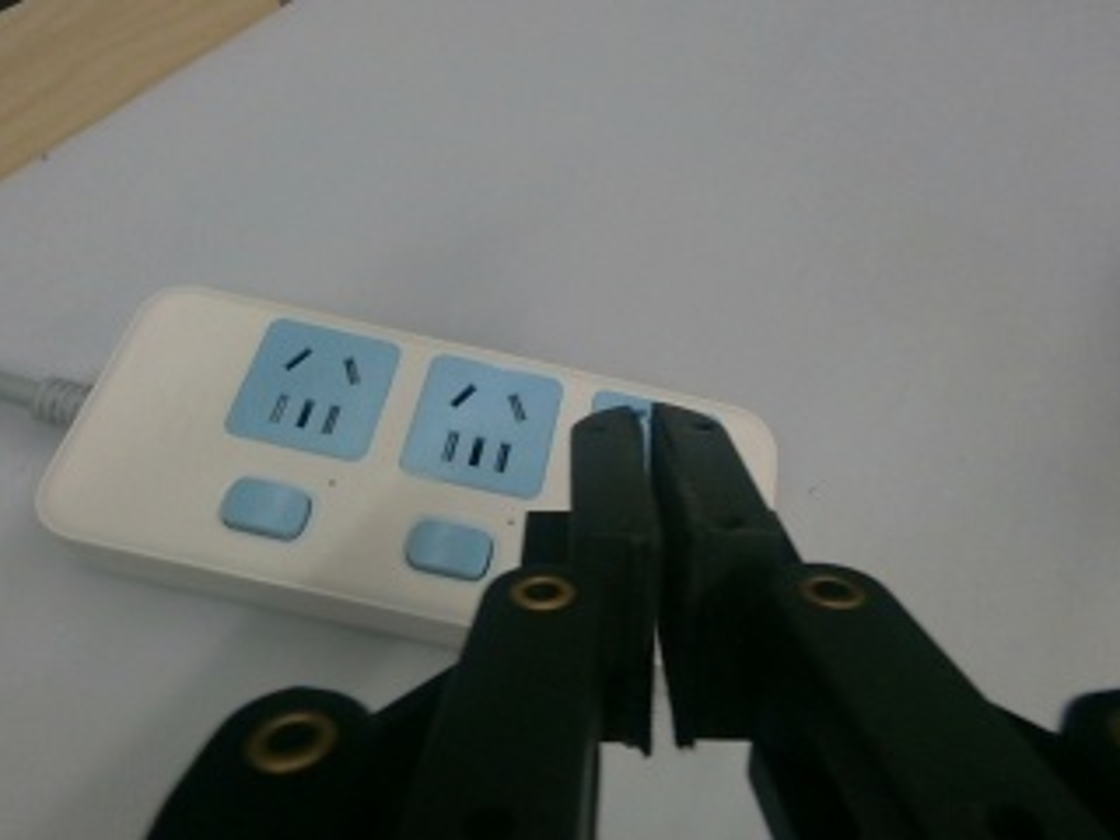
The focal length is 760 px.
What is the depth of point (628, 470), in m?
0.091
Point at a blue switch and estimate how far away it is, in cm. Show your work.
Location: (264, 509)
Edges: (224, 497), (305, 518)
Span in pixels = sqrt((305 - 224)**2 + (518 - 497)**2) = 84 px
Physical span ~ 1.9 cm
Depth = focal length * physical span / span in pixels = 760 * 1.9 / 84 = 17.2 cm
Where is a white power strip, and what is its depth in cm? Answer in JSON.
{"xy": [309, 460], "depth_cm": 17.7}
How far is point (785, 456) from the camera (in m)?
0.228
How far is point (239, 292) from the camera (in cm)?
23.0
